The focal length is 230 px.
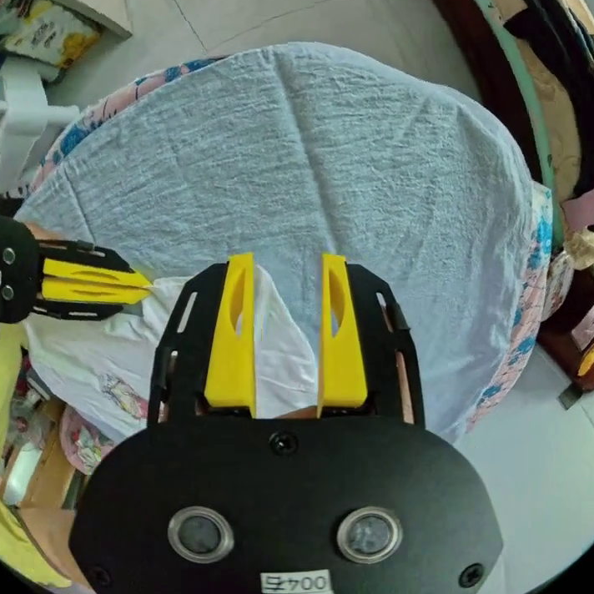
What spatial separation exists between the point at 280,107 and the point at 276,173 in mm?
57

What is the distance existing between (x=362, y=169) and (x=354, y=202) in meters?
0.031

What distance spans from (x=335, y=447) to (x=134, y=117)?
0.264 meters

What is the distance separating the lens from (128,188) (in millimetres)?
174

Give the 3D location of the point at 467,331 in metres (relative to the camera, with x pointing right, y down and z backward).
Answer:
(0.258, 0.059, -0.299)

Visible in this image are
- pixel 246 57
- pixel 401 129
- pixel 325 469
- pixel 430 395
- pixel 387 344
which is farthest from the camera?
pixel 430 395

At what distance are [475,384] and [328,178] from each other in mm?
474

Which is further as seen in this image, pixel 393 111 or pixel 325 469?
pixel 393 111

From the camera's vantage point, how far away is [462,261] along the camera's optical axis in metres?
0.236

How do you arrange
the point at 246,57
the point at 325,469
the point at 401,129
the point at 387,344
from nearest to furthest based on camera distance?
1. the point at 325,469
2. the point at 387,344
3. the point at 246,57
4. the point at 401,129

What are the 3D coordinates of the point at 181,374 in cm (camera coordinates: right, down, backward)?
(-3.6, 2.5, -6.7)

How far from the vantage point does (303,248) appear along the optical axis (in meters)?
0.220

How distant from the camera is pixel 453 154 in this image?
0.562 feet

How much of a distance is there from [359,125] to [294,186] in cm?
8.0

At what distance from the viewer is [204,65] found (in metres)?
0.121

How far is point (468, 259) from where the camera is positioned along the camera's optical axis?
234mm

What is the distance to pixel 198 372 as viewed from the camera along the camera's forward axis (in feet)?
0.223

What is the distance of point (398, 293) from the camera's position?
0.824 ft

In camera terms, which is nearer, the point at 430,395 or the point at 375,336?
the point at 375,336

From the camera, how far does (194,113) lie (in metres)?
0.145

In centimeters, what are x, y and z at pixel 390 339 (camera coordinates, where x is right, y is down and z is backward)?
(3.3, 1.5, -7.8)

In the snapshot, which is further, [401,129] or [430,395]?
[430,395]
